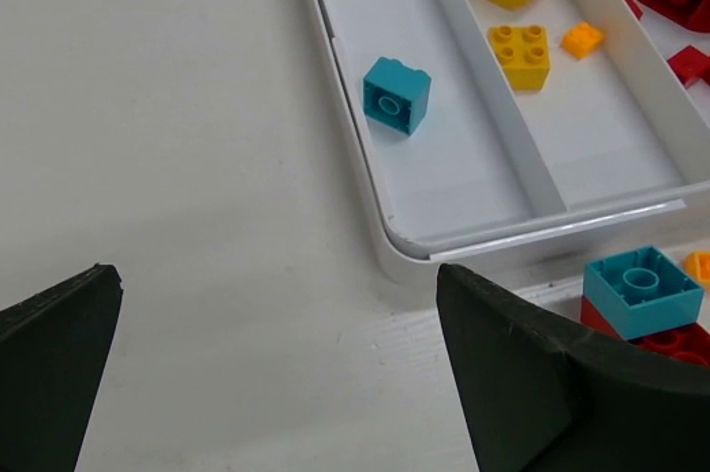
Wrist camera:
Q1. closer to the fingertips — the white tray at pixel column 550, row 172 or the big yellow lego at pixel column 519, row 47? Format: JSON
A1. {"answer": "white tray"}

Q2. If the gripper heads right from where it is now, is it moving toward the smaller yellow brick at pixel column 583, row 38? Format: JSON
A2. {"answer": true}

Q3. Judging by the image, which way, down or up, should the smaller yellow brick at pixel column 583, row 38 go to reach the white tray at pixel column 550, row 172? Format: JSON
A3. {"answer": "down"}

